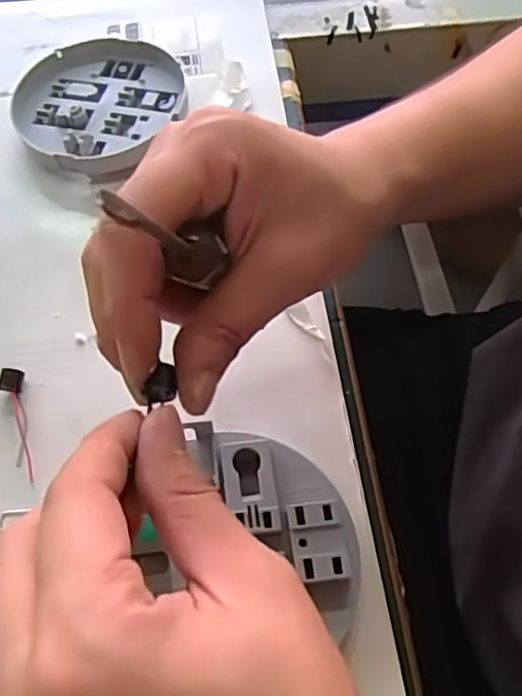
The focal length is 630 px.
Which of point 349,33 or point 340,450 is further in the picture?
point 349,33

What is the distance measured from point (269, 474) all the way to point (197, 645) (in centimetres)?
13.4

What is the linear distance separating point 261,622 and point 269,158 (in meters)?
0.14

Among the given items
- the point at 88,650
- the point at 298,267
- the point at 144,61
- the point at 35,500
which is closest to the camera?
the point at 88,650

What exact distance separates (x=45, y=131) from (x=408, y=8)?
270mm

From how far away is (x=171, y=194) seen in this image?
0.19 metres

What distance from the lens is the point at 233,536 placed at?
0.17 meters

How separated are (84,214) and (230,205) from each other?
0.580 ft

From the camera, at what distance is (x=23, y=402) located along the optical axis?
0.30 meters

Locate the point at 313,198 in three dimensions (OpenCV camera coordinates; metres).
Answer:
(0.017, -0.050, 0.211)

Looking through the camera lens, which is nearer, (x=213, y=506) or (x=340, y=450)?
(x=213, y=506)

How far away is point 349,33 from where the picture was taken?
1.431 ft

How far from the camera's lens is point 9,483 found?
282 millimetres

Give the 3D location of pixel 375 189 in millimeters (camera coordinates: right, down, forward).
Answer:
(41, -57, 230)

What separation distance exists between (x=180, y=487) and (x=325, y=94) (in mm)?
367

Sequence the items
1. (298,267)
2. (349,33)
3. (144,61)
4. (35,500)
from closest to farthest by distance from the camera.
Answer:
1. (298,267)
2. (35,500)
3. (144,61)
4. (349,33)

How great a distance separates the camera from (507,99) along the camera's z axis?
0.962 ft

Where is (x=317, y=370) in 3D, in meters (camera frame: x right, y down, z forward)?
(0.027, 0.011, 0.310)

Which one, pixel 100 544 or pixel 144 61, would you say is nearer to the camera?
pixel 100 544

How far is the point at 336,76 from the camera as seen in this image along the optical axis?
17.72 inches

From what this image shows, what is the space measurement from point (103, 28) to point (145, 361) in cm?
33.9

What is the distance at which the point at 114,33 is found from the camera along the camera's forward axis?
1.418 feet

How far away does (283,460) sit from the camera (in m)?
0.28
